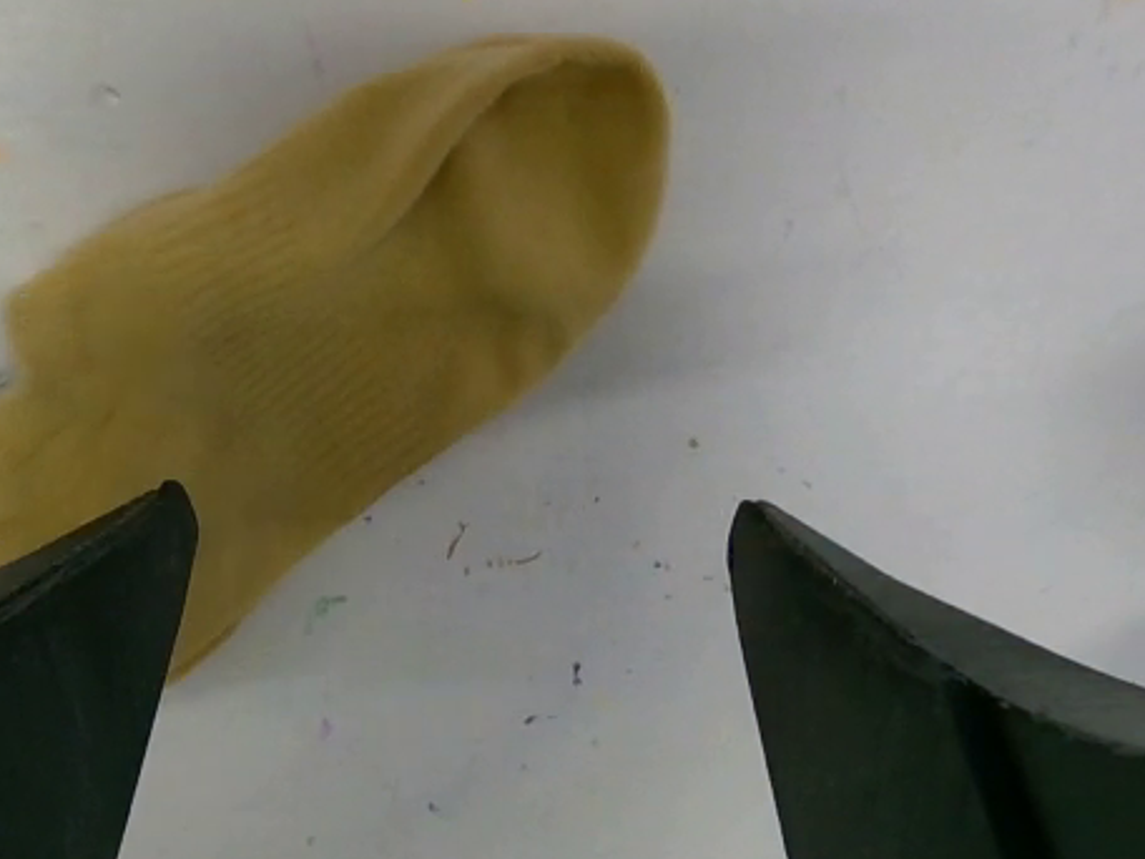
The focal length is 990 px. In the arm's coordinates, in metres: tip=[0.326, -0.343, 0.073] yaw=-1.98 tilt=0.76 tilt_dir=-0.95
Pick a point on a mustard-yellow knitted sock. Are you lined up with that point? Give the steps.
Mustard-yellow knitted sock: at (282, 332)
Spot straight below the gripper: (363, 437)
Gap right in the image ~ -0.015 m
Gap up in the image ~ 0.022 m
Image right, in the arm's axes = (cos(yaw), sin(yaw)) = (cos(-1.98), sin(-1.98)) = (-0.398, -0.917)
Image up, in the arm's axes = (-sin(yaw), cos(yaw)) = (0.917, -0.398)
Move = gap right * image right + gap up * image up = -0.015 * (-0.398, -0.917) + 0.022 * (0.917, -0.398) = (0.026, 0.005) m
Target = tip + move = (0.326, -0.343) + (0.026, 0.005) = (0.352, -0.338) m
Length of the move = sqrt(0.026**2 + 0.005**2) = 0.026 m
Lined up (within 0.02 m)? 0.026 >= 0.02, so no
